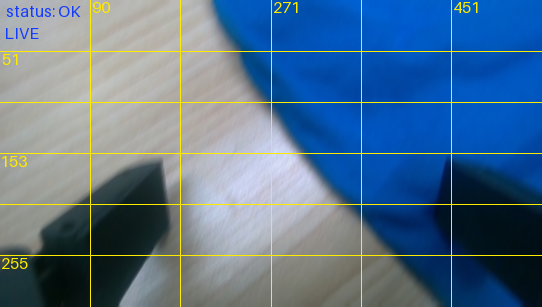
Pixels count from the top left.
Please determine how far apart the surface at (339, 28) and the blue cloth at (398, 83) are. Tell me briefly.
My estimate is 3.4cm.
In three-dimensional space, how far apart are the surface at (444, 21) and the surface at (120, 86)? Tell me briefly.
14.4cm
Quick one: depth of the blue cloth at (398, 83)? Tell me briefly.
It's 11.0cm away.
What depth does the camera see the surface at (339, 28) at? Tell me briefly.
Close to 11.7cm.
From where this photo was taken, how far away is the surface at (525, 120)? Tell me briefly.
It's about 9.4cm away.
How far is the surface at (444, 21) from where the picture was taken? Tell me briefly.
Maybe 12.3cm.
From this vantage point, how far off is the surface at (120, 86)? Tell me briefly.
Estimated at 11.6cm.
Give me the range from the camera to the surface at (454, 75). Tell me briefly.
The depth is 11.3cm.
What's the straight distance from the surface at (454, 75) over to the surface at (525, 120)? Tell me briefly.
~3.1cm
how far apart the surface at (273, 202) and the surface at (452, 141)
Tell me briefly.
It's about 6.4cm.
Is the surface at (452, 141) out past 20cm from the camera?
no
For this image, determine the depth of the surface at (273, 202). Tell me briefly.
Around 9.9cm.
